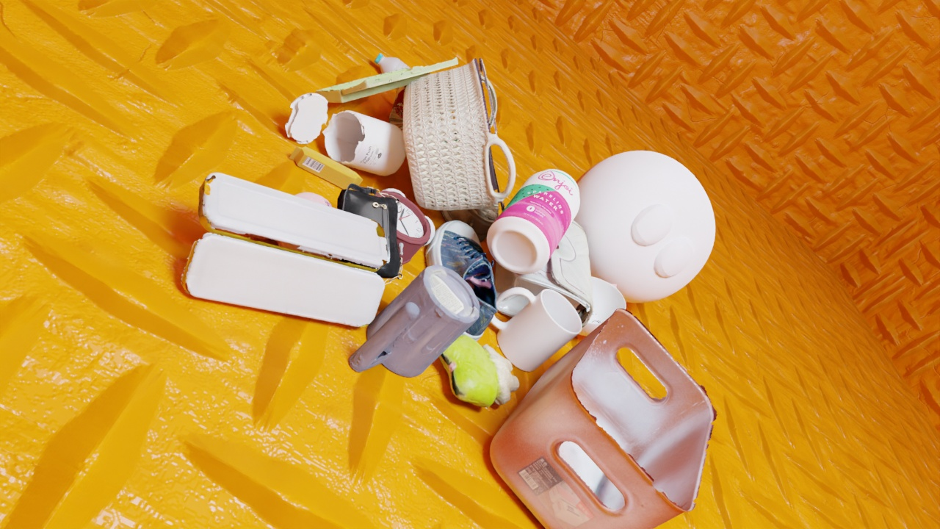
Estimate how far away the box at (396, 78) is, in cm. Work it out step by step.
Opposite edges: (322, 96), (458, 62)
Physical size ≈ 21.5 cm
Size in the image = sqrt((458 - 322)^2 + (96 - 62)^2) = 140 px
Focal length ≈ 670 px
Depth = focal length * physical size / size in the image = 670 * 21.5 / 140 = 102.9 cm
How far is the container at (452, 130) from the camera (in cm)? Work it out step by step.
Opposite edges: (450, 69), (493, 219)
Physical size ≈ 22.9 cm
Size in the image = sqrt((493 - 450)^2 + (219 - 69)^2) = 156 px
Depth = focal length * physical size / size in the image = 670 * 22.9 / 156 = 98.4 cm
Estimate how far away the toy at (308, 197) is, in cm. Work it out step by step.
Opposite edges: (315, 193), (292, 249)
Physical size ≈ 6.8 cm
Size in the image = sqrt((315 - 292)^2 + (249 - 193)^2) = 61 px
Depth = focal length * physical size / size in the image = 670 * 6.8 / 61 = 74.7 cm
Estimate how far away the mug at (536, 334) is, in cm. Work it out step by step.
Opposite edges: (502, 353), (567, 299)
Physical size ≈ 11.3 cm
Size in the image = sqrt((567 - 502)^2 + (353 - 299)^2) = 85 px
Depth = focal length * physical size / size in the image = 670 * 11.3 / 85 = 89.1 cm
